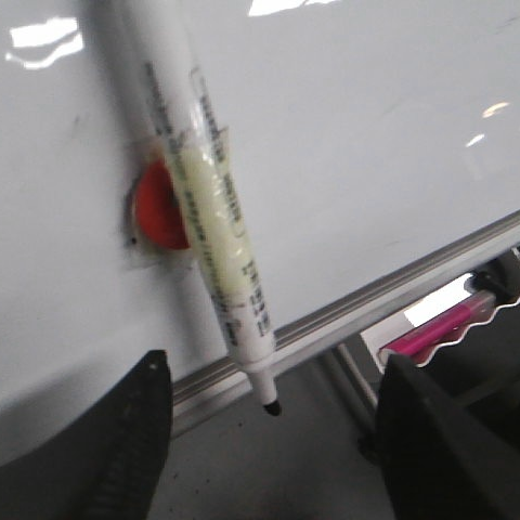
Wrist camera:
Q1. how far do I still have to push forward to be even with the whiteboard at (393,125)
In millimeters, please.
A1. 106 mm.

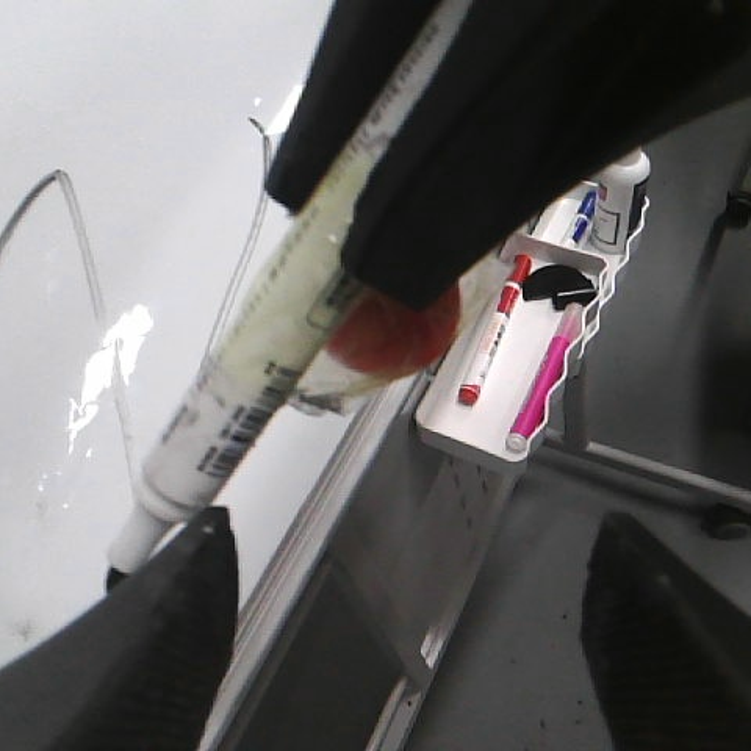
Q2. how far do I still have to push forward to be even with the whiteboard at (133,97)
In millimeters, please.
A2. 259 mm.

